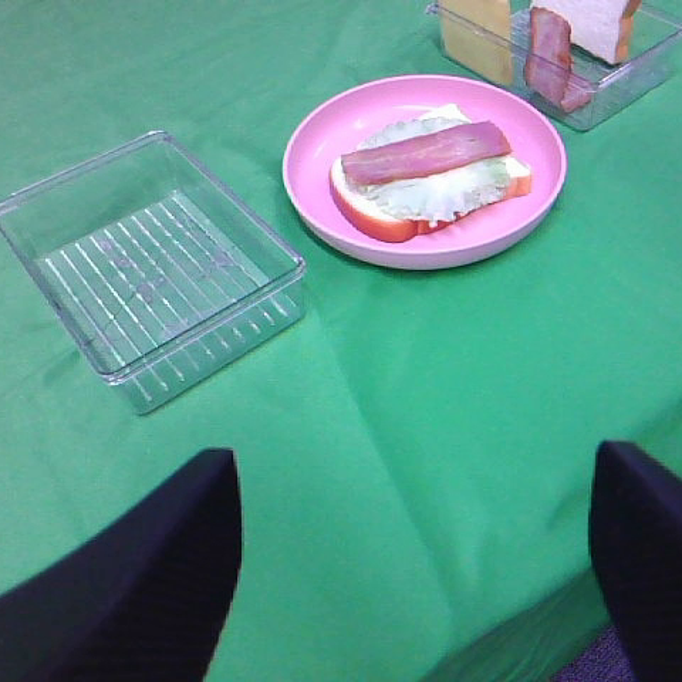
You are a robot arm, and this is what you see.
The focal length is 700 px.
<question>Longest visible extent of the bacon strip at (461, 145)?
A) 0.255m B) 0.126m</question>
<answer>B</answer>
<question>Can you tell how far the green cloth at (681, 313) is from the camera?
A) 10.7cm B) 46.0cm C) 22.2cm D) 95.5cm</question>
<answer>B</answer>
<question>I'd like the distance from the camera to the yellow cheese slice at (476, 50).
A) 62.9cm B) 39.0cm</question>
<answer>A</answer>
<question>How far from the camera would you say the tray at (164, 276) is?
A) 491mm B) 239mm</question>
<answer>A</answer>
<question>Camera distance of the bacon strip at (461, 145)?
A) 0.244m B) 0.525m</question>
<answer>B</answer>
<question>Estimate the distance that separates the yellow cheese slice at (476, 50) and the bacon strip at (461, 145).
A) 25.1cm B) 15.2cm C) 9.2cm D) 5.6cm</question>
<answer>B</answer>
